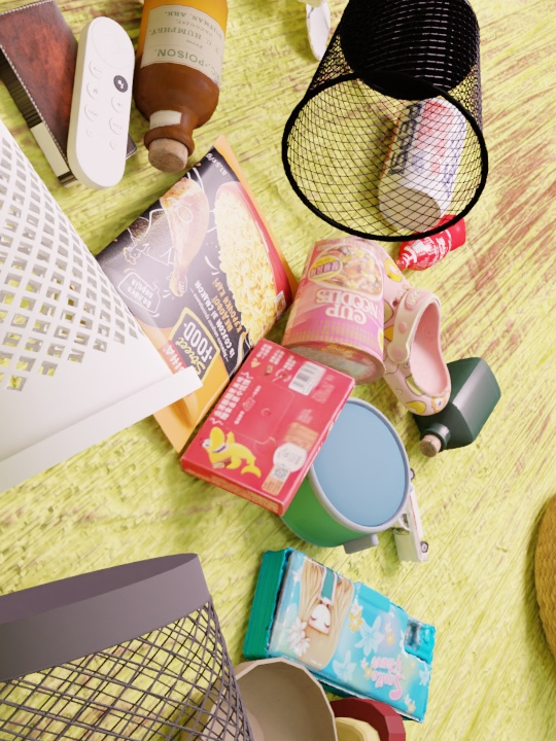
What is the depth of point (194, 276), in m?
0.738
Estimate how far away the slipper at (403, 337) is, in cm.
92.5
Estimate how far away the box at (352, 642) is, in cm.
82.5
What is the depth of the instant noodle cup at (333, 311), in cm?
83.7
